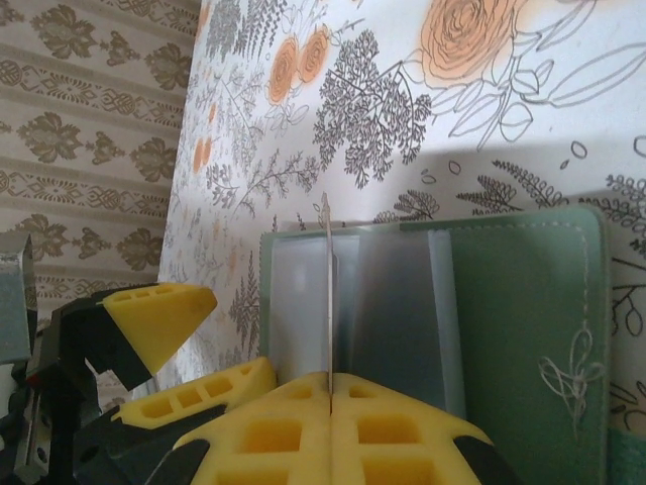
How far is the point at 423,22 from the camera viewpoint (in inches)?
5.27

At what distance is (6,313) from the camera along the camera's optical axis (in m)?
0.13

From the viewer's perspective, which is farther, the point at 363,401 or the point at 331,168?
the point at 331,168

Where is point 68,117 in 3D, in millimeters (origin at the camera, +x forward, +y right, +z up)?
(541, -358, 173)

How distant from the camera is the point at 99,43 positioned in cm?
54.3

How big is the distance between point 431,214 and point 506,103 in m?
0.04

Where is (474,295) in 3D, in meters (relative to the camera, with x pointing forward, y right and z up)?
(0.101, 0.038, -0.014)

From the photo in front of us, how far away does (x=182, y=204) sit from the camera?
47.1 cm

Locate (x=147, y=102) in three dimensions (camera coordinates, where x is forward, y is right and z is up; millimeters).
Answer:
(585, -266, 209)

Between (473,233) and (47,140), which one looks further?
(47,140)

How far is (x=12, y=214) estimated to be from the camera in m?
0.53

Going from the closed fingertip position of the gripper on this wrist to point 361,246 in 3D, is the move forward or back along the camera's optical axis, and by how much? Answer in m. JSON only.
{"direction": "forward", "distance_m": 0.041}

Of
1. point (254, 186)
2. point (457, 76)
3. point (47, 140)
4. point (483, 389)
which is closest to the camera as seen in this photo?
point (483, 389)

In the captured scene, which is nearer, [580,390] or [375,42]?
[580,390]

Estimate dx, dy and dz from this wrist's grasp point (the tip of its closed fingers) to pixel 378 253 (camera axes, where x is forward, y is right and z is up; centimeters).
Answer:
(3.4, 1.6, 3.2)

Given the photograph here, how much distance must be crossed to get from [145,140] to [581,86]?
0.62 m

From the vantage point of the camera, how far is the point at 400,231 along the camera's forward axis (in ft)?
0.40

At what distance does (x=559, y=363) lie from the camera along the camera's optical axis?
0.08m

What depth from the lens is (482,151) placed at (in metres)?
0.11

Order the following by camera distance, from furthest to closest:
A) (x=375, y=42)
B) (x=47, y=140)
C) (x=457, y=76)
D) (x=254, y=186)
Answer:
1. (x=47, y=140)
2. (x=254, y=186)
3. (x=375, y=42)
4. (x=457, y=76)

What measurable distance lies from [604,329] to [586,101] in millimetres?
48

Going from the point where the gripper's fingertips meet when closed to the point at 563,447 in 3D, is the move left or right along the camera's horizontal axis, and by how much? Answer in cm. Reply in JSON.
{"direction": "right", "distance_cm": 4.7}

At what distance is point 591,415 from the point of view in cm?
7.5

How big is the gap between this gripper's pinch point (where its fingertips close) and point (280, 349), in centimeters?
8.4

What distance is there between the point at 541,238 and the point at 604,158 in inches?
0.79

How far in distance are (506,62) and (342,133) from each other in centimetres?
7.9

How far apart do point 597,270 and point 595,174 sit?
0.02m
